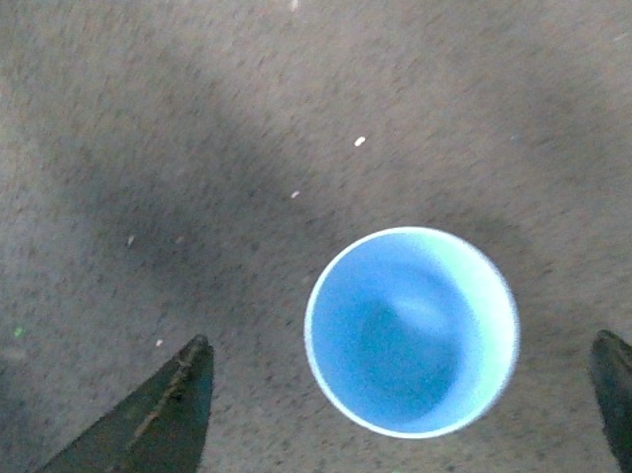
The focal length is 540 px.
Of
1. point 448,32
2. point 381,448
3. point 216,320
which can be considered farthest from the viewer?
point 448,32

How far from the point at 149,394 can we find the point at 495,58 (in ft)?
1.026

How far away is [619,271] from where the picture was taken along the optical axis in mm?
282

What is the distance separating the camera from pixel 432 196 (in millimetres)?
302

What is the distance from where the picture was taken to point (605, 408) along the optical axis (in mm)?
92

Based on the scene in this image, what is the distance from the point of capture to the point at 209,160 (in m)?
0.317

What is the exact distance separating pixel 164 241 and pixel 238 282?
48 mm

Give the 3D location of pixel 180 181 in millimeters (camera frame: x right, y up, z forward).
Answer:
(-78, 32, 314)

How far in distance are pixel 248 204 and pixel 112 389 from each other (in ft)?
0.394

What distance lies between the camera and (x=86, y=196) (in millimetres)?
315

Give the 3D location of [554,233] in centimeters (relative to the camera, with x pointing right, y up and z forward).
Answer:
(13.4, 0.1, 29.1)

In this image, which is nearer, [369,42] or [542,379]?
[542,379]

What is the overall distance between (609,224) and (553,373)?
92 millimetres

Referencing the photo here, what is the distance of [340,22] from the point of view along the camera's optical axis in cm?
34.1

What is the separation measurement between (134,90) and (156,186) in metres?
0.067

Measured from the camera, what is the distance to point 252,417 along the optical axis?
274 millimetres

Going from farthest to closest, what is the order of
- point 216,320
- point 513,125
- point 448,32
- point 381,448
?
point 448,32
point 513,125
point 216,320
point 381,448

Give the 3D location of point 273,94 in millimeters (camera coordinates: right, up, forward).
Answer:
(-26, 87, 328)

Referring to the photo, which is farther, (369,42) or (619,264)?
(369,42)

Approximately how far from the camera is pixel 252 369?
0.281 meters

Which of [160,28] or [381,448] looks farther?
[160,28]

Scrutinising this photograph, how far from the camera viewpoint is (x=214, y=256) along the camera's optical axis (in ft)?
0.984

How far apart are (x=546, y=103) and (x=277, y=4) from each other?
18.3 centimetres
